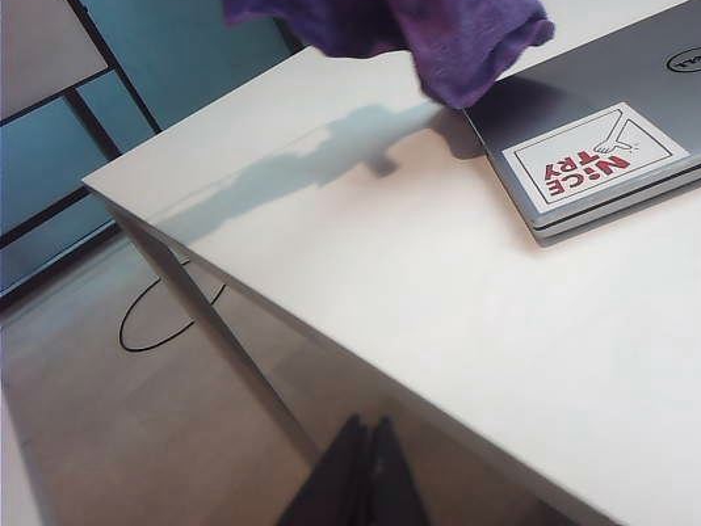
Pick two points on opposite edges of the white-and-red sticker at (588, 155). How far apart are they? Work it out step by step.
Real span ≈ 9.1 cm
Endpoints: (521, 182), (657, 128)
Span in pixels = √((657 - 521)² + (182 - 128)²) = 146 px
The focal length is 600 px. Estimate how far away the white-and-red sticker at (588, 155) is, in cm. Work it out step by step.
Distance from the camera = focal length · real span / span in pixels = 600 · 9.1 / 146 = 37.4 cm
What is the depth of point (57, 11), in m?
1.349
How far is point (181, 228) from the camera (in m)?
0.576
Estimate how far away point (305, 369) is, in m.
1.455
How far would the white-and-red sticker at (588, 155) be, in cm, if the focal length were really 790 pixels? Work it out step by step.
Distance from the camera = focal length · real span / span in pixels = 790 · 9.1 / 146 = 49.2 cm
